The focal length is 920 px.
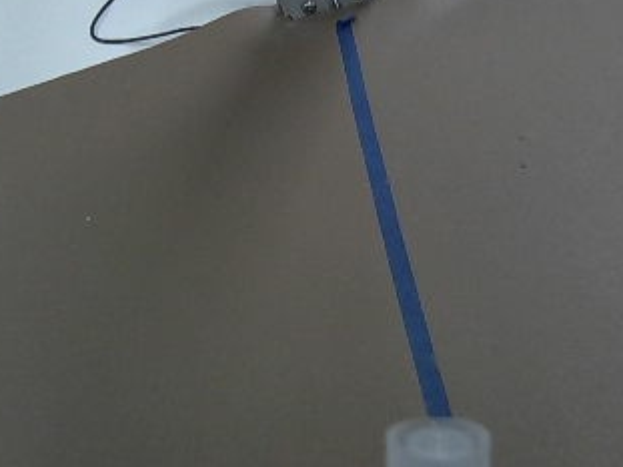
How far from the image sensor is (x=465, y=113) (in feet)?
1.671

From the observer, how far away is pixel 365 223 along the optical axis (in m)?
0.479

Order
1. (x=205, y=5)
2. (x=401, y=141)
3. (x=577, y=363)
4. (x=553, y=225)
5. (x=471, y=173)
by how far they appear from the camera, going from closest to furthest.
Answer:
(x=577, y=363), (x=553, y=225), (x=471, y=173), (x=401, y=141), (x=205, y=5)

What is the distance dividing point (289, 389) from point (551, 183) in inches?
6.51

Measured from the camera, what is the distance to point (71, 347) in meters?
0.486

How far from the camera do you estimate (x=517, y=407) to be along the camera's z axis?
387mm

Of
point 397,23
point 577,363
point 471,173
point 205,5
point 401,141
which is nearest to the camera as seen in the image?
point 577,363

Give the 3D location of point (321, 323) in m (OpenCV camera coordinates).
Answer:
(0.005, 0.043, 0.447)

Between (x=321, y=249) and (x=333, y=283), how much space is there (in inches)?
0.97

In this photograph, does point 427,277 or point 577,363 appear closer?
point 577,363

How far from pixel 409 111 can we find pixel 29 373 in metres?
0.249

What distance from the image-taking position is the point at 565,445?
36.9cm

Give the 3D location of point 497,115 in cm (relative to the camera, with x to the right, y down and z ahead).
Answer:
(10.2, -6.5, 50.0)

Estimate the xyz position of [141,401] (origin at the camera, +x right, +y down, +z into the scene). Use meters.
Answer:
(-0.081, 0.080, 0.450)

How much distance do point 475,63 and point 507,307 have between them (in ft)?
0.577

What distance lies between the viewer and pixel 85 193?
0.564 meters

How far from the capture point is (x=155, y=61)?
0.635 metres

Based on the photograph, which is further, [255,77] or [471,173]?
[255,77]

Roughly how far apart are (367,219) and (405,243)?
2.8 cm

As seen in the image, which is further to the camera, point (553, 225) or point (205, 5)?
point (205, 5)

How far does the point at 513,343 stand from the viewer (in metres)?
0.407

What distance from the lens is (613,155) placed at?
45.8cm

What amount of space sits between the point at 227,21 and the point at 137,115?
0.317 feet
